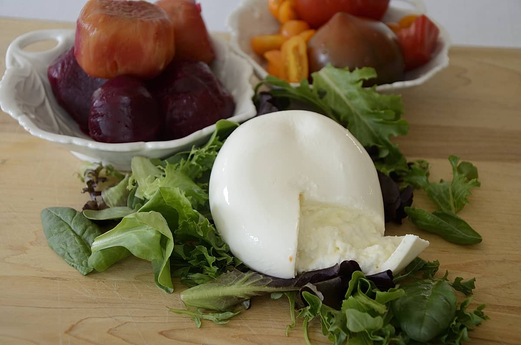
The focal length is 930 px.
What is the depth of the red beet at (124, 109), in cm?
62.4
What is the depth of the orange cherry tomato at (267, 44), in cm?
77.4
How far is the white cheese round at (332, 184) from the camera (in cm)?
57.3
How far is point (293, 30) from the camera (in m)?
0.776
